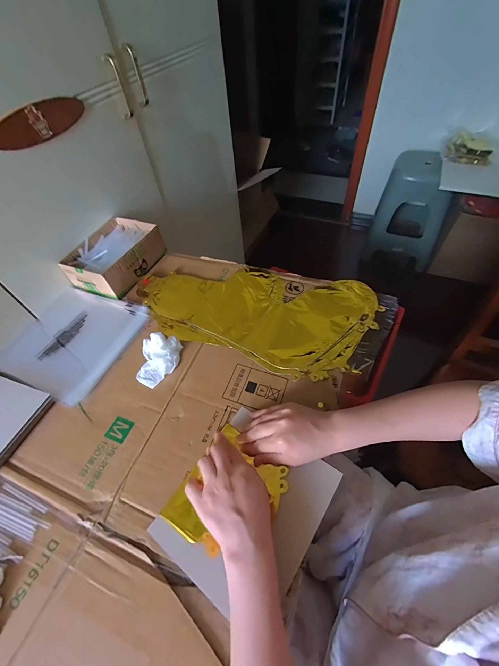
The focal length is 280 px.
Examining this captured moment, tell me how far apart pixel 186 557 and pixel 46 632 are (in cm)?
15.5

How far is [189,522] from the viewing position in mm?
335

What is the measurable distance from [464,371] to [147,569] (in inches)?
38.19

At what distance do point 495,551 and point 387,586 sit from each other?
0.479 ft

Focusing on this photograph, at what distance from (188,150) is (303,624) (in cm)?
146.4

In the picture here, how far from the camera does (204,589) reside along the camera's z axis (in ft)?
1.00

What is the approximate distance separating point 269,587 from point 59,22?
0.93m

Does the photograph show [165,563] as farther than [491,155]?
No

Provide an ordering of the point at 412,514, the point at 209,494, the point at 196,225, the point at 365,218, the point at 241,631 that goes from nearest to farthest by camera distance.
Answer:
the point at 241,631, the point at 209,494, the point at 412,514, the point at 196,225, the point at 365,218

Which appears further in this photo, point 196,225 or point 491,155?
point 491,155

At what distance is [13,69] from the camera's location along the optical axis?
0.54m

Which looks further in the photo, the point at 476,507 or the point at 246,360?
the point at 246,360

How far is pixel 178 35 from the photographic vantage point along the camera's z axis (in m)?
0.94

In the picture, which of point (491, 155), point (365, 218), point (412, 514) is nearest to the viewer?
point (412, 514)

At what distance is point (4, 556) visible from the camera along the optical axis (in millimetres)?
334

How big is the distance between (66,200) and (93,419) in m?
0.53

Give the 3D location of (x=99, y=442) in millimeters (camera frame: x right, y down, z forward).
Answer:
(-221, 161, 411)

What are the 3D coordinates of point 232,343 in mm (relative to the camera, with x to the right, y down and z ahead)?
(-31, 19, 498)

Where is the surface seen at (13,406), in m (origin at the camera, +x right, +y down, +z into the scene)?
(-0.378, 0.118, 0.449)

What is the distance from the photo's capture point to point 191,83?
1002 millimetres

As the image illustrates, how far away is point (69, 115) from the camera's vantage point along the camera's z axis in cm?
52.4

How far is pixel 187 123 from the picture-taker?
1.11 m

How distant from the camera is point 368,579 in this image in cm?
33.9
